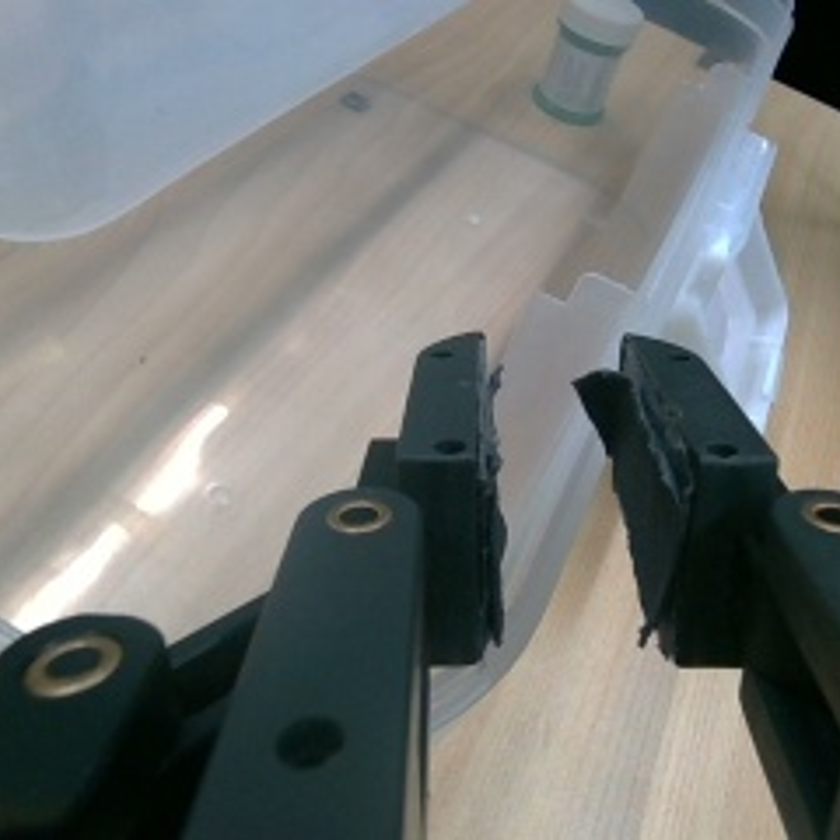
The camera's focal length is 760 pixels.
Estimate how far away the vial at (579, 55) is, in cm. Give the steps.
Physical span: about 3.1 cm
Edges: (556, 47), (615, 68)
Span in pixels = sqrt((615 - 556)^2 + (68 - 47)^2) = 63 px
Distance from the camera = focal length * physical span / span in pixels = 760 * 3.1 / 63 = 37.4 cm
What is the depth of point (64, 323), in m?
0.222
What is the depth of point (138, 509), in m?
0.192
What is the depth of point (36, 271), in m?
0.232
